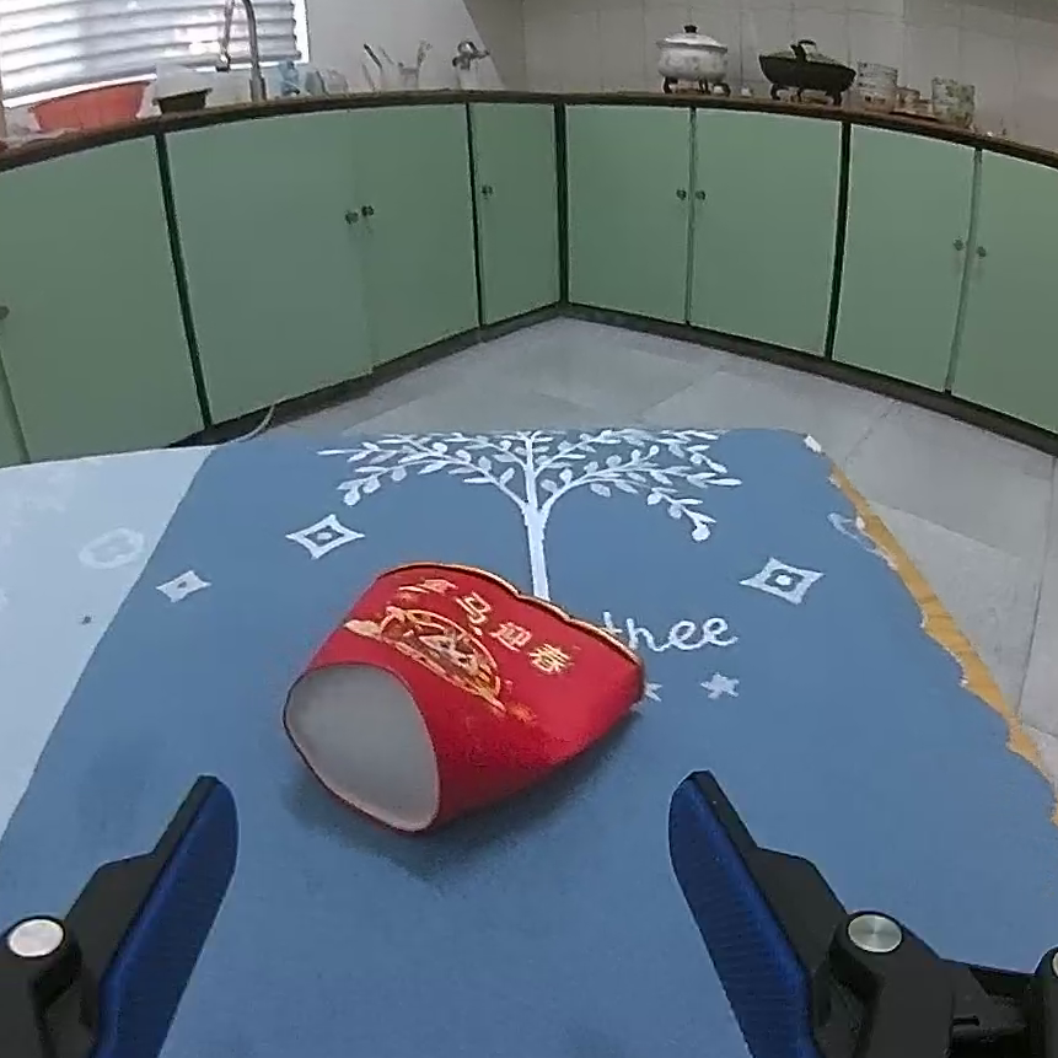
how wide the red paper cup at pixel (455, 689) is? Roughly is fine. The red paper cup at pixel (455, 689) measures 7 cm across.
